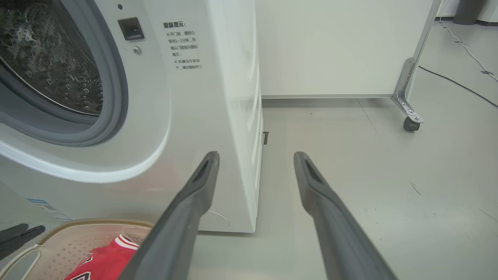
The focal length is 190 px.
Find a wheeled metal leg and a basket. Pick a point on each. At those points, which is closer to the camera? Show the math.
Wheeled metal leg: pixel (414, 119), depth ~ 68.2 cm
Basket: pixel (85, 234), depth ~ 38.9 cm
Compare the depths: 38.9 < 68.2
Answer: basket
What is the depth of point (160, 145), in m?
0.284
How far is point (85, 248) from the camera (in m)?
0.404
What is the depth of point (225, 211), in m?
0.379
